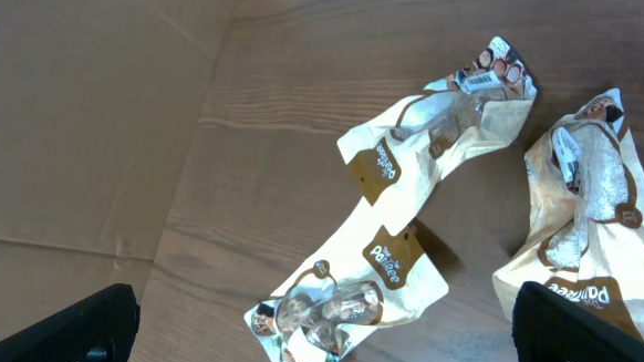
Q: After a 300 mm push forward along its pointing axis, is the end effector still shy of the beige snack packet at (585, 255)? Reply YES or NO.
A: NO
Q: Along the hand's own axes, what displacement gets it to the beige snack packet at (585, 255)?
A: The hand-frame displacement from the fingertips to the beige snack packet at (585, 255) is 23.5 cm to the right, 11.7 cm down and 17.0 cm forward.
